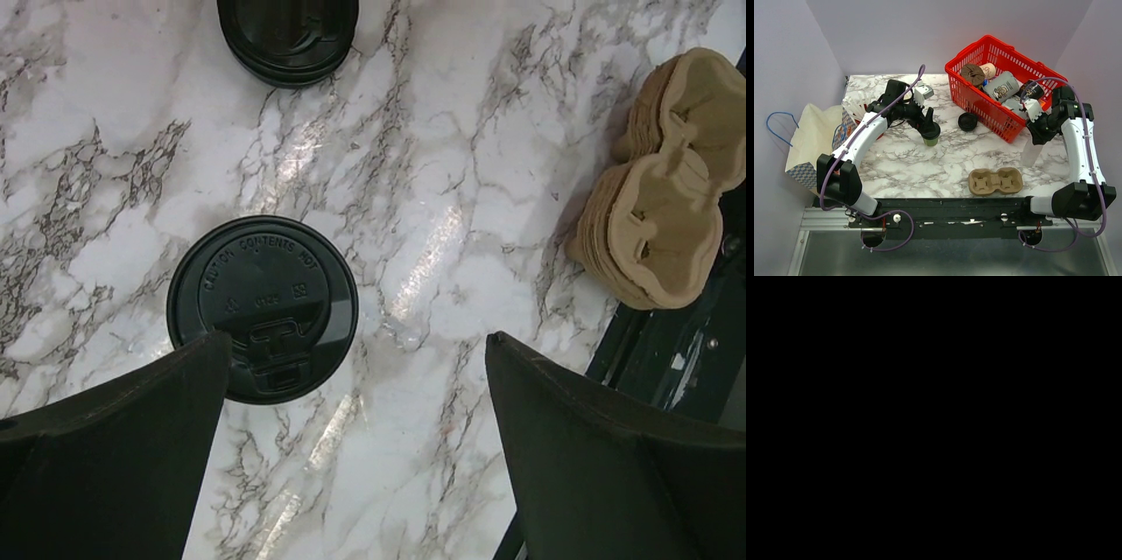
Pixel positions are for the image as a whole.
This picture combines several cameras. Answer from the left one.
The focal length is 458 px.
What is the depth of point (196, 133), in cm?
31.4
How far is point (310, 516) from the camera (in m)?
0.325
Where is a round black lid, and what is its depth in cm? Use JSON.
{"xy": [262, 306], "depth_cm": 20.9}
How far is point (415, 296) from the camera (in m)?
0.357
